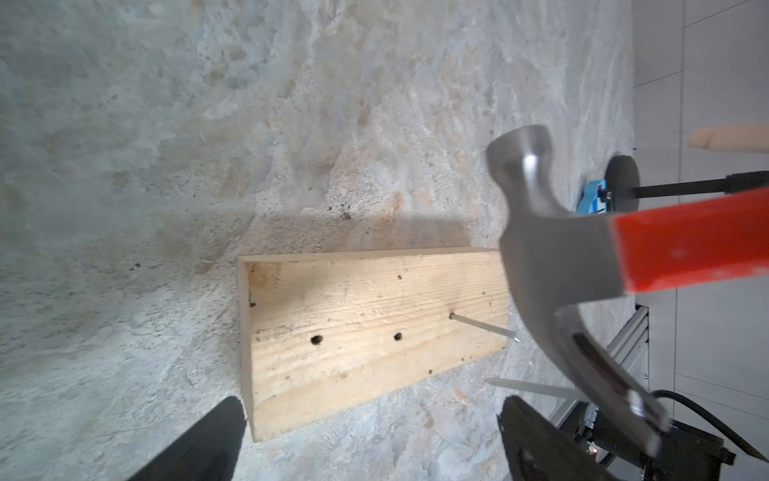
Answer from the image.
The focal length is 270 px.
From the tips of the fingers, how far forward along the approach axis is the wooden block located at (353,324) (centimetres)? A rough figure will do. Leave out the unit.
5
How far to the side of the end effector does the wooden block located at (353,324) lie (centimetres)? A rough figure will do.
left: 1
